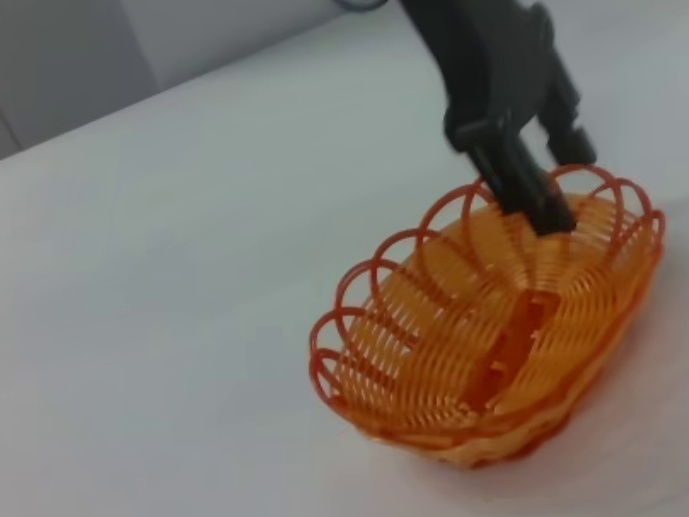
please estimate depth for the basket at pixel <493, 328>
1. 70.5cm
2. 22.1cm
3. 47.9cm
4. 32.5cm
3.
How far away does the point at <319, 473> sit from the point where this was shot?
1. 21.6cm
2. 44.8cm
2.
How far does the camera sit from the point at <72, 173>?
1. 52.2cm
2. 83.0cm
2.
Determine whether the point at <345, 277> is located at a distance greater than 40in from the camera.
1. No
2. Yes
1.
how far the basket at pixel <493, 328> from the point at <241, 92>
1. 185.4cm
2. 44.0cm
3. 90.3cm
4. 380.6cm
2.
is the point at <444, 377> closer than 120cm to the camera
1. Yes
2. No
1.
